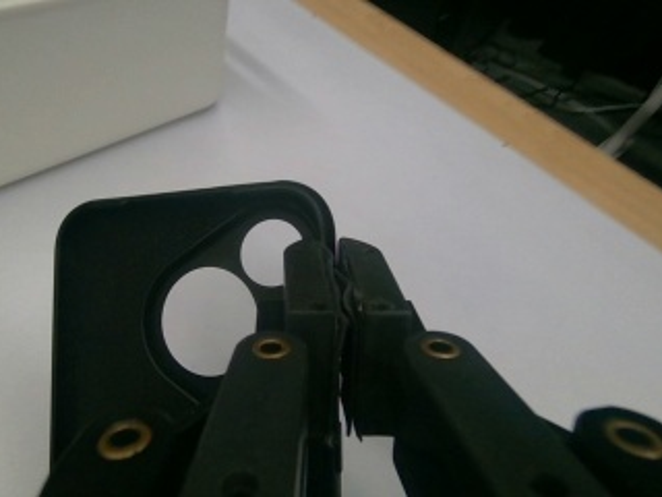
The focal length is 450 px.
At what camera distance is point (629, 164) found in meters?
1.547

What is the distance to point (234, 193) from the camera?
120 millimetres

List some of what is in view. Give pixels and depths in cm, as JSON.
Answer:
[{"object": "wooden strip", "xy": [516, 114], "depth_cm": 40.7}]

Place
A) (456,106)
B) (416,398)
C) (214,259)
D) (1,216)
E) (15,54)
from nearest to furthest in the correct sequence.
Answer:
(416,398) < (214,259) < (15,54) < (1,216) < (456,106)

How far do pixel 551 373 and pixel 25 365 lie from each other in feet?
0.821

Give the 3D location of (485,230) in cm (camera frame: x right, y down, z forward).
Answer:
(9.5, -1.1, 28.9)

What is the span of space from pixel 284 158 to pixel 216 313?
11.9 cm

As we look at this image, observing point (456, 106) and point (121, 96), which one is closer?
point (121, 96)

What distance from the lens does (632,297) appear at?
28.2 centimetres

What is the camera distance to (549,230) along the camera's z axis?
301 mm

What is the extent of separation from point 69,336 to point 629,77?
2.167 m

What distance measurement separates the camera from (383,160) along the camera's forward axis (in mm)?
309

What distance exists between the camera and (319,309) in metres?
0.080

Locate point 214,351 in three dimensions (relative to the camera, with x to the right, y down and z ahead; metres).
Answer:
(-0.055, 0.048, 0.206)

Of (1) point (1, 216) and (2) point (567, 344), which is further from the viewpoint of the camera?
(2) point (567, 344)

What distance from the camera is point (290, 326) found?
79 mm

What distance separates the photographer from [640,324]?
27.1 centimetres

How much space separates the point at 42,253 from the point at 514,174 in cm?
30.0
